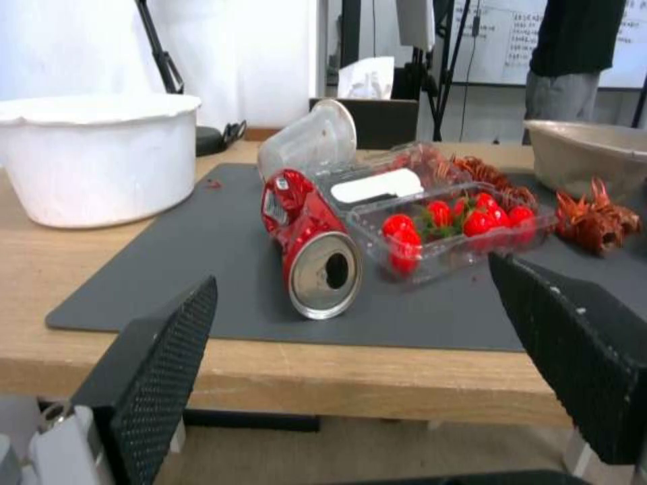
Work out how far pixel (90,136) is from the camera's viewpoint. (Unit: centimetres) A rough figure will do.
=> I'd say 32 cm.
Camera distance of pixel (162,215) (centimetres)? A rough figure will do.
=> Somewhere near 39 cm.
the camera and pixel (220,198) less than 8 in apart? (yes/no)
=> no
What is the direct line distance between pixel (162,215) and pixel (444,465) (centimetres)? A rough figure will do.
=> Roughly 103 cm.
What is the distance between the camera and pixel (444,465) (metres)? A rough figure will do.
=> Its depth is about 1.04 m.
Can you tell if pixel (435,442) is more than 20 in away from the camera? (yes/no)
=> yes
